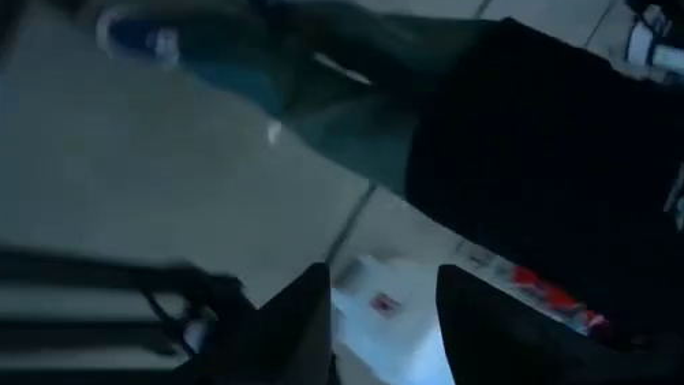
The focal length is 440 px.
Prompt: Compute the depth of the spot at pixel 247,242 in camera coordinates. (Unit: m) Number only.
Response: 0.472

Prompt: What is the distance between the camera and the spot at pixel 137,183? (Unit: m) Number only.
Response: 0.349

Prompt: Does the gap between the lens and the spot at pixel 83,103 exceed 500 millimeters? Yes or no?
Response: No.

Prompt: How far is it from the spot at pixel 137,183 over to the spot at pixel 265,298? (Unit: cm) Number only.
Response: 24.6

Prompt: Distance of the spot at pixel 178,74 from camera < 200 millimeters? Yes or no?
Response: No.

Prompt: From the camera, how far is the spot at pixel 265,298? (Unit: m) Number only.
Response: 0.542

